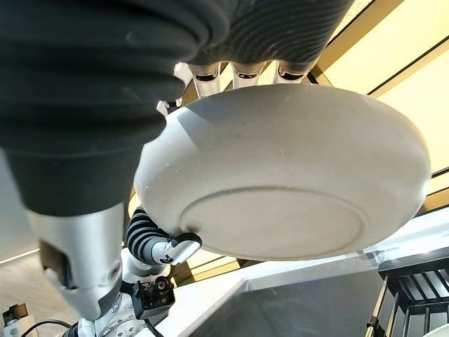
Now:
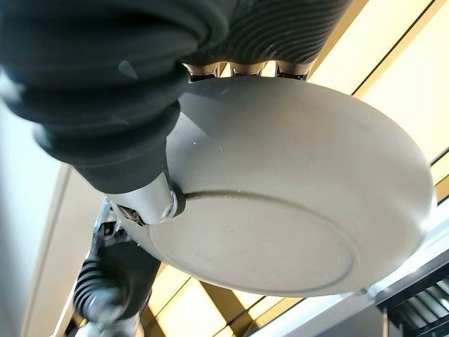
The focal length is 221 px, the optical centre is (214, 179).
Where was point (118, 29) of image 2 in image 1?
on the gripper
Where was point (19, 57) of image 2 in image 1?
on the gripper
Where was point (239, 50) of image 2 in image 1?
on the gripper
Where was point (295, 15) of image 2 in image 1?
on the gripper
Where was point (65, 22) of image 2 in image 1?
on the gripper
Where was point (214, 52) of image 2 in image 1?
on the gripper
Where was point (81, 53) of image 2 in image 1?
on the gripper
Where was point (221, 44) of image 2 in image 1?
on the gripper
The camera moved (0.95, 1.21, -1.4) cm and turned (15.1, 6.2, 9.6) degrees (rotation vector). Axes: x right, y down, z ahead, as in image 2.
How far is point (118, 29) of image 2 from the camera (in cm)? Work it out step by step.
Match in image 1: it moves with the camera, so can't triangulate
Estimated depth ≈ 4.2 cm
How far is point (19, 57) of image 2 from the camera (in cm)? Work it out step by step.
Match in image 1: it moves with the camera, so can't triangulate
Estimated depth ≈ 4.1 cm
